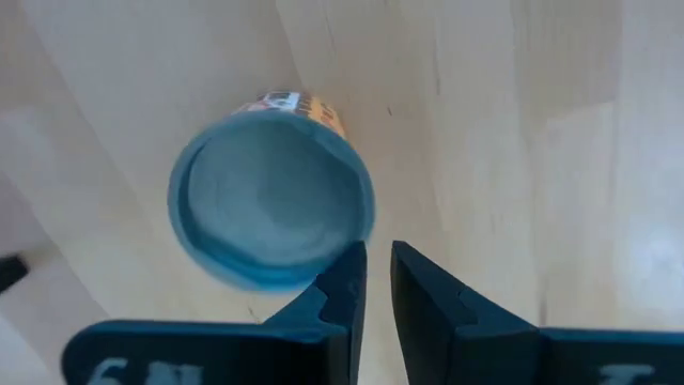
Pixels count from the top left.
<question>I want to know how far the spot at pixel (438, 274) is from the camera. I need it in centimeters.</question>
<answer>Roughly 8.1 centimeters.</answer>
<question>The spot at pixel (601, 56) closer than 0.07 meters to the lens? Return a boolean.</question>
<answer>False</answer>
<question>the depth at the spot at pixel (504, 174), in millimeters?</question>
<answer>Close to 172 millimeters.</answer>
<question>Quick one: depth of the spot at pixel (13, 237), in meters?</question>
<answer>About 0.164 meters from the camera.</answer>
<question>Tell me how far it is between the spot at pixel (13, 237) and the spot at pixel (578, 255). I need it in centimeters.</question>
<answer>Somewhere around 29.3 centimeters.</answer>
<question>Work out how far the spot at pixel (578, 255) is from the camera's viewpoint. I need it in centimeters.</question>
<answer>About 19.4 centimeters.</answer>
